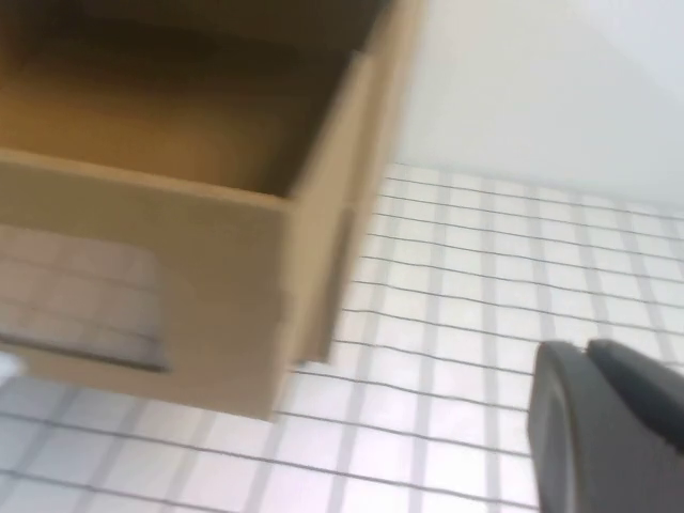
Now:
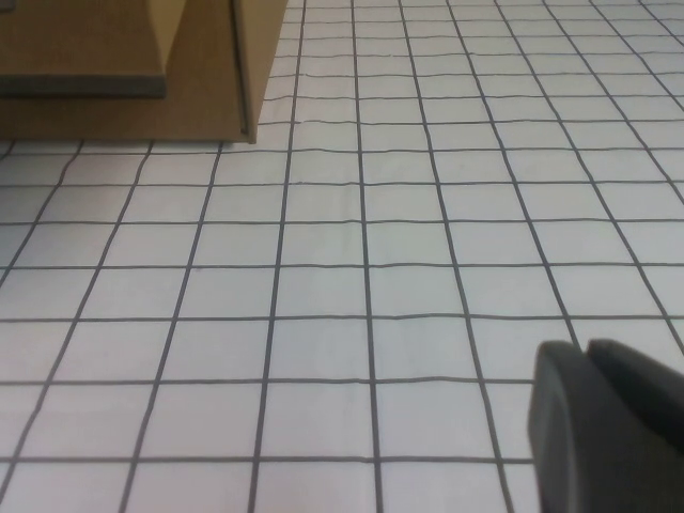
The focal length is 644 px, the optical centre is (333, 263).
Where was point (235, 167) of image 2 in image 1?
[306, 392]
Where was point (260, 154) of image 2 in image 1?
[330, 380]
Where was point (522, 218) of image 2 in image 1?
out of view
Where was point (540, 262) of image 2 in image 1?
out of view
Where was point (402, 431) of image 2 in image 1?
out of view
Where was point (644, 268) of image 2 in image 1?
out of view
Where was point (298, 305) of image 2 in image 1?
out of view
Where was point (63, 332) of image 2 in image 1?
out of view
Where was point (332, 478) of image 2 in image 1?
out of view
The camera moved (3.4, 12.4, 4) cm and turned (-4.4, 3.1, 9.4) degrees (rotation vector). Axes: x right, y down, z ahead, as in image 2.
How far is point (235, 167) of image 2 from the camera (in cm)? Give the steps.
In image 1: (306, 392)
Lens distortion: small
Corrected for the turn = (306, 392) rotated by (4.4, -3.1, -9.4) degrees = (289, 347)
Parallax in y = 347 - 167 = 180 px
Pixels from centre = 347 - 263 = 84 px
Depth = (focal length × move down - pixels from centre × move ahead) / parallax = (644 × 12.4 - 84 × 4) / 180 = (7985.6 - 336) / 180 = 7649.6 / 180 = 42.5 cm
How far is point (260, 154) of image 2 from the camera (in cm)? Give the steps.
In image 1: (330, 380)
Lens distortion: small
Corrected for the turn = (330, 380) rotated by (4.4, -3.1, -9.4) degrees = (310, 332)
Parallax in y = 332 - 154 = 178 px
Pixels from centre = 332 - 263 = 69 px
Depth = (focal length × move down - pixels from centre × move ahead) / parallax = (644 × 12.4 - 69 × 4) / 178 = (7985.6 - 276) / 178 = 7709.6 / 178 = 43.3 cm
